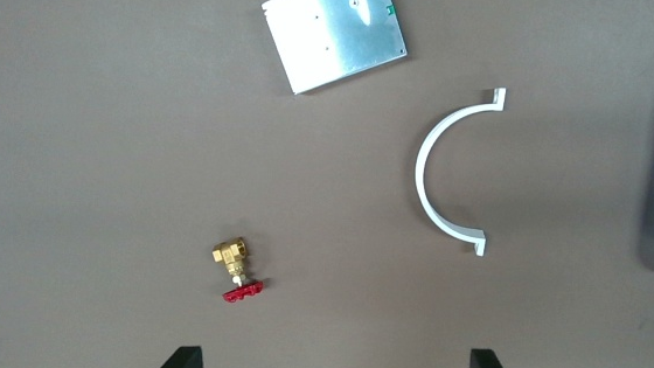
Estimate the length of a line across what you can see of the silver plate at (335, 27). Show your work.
True size ≈ 13.1 cm
Opposite edges: (277, 48), (394, 7)
Size in the image = √((394 − 277)² + (48 − 7)²) = 124 px
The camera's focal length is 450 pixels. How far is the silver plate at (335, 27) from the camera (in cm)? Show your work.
Depth = focal length × true size ÷ size in the image = 450 × 13.1 ÷ 124 = 47.5 cm
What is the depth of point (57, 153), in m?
0.556
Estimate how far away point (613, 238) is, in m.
0.569
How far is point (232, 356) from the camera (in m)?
0.625
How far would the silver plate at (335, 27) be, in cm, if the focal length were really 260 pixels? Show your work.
Depth = focal length × true size ÷ size in the image = 260 × 13.1 ÷ 124 = 27.5 cm
